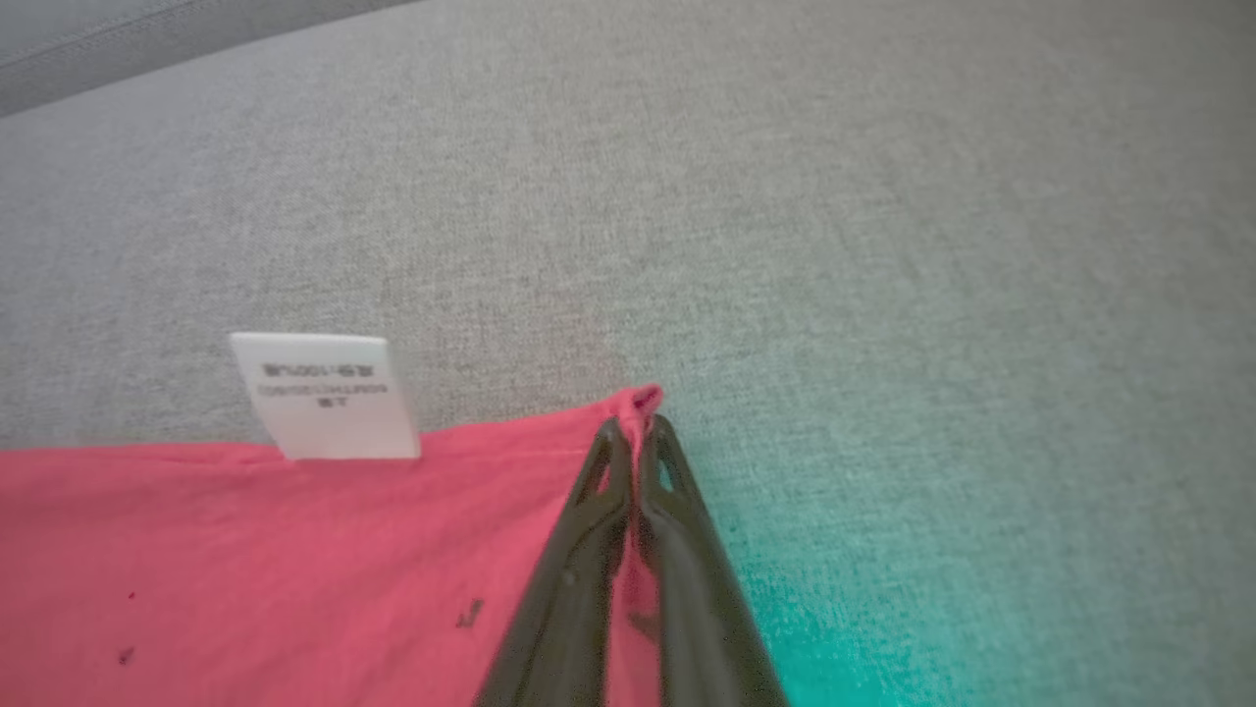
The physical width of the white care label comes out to one inch.
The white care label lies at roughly four inches from the camera.
